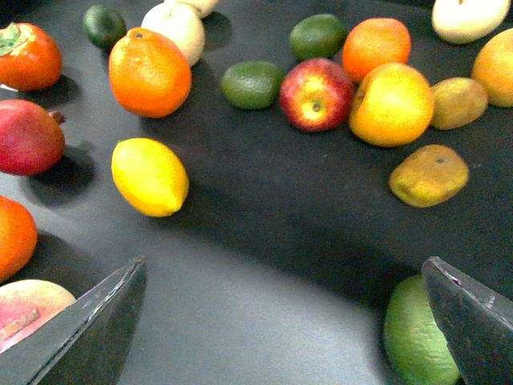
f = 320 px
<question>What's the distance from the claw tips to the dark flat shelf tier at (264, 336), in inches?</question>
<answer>7.3in</answer>
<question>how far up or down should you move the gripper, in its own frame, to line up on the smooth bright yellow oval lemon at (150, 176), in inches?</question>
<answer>down 2.3in</answer>
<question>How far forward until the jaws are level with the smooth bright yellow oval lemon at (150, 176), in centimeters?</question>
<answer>18.1cm</answer>
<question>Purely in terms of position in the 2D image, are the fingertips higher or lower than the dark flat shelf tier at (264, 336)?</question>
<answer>higher</answer>
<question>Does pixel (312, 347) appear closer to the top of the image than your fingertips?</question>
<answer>no</answer>
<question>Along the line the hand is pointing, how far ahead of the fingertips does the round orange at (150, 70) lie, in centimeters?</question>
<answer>28.6cm</answer>
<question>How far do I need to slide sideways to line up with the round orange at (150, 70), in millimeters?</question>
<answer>left 123mm</answer>
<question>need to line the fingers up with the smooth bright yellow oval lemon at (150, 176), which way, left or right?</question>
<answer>left</answer>
